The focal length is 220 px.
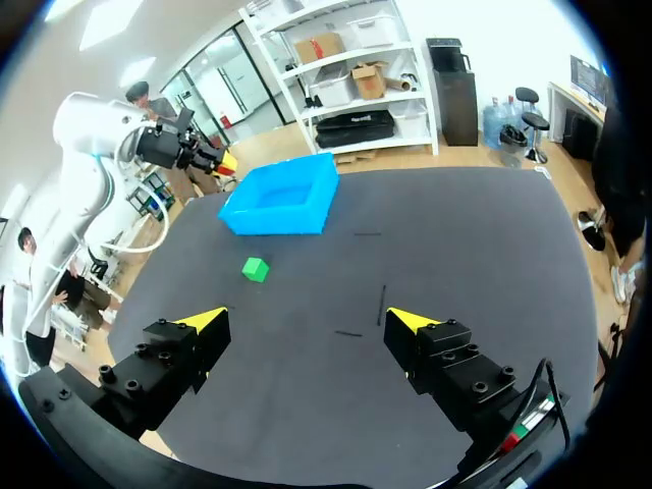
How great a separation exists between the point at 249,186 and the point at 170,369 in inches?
19.60

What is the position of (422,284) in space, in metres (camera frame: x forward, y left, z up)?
(0.254, -0.142, -0.062)

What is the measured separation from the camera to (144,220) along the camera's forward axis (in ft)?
7.812

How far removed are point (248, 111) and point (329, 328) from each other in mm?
4173

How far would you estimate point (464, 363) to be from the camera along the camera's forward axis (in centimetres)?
5.2

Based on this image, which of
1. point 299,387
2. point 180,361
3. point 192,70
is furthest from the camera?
point 192,70

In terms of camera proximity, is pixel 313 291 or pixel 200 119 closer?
pixel 313 291

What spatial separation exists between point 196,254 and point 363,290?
1.441 ft

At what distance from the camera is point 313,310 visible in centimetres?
29.4

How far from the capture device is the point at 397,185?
39.3cm

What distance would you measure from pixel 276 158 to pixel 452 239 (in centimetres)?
255.1

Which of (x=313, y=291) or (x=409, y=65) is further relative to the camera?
(x=409, y=65)

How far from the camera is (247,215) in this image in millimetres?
399

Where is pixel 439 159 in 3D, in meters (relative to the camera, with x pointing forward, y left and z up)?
(1.453, -1.013, 0.633)

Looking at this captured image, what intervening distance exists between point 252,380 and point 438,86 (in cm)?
199.5

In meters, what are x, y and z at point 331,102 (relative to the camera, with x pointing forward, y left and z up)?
(1.441, -0.134, 1.053)

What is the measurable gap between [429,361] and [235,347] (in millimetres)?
313

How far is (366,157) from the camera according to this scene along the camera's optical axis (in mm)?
1776

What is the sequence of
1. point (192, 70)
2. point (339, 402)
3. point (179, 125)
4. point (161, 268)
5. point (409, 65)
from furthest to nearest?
1. point (192, 70)
2. point (409, 65)
3. point (161, 268)
4. point (179, 125)
5. point (339, 402)

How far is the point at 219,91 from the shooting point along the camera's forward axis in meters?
3.016

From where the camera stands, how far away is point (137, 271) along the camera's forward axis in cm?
212.9

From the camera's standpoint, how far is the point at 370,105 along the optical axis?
1.712 meters

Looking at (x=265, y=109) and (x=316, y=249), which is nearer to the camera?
(x=316, y=249)
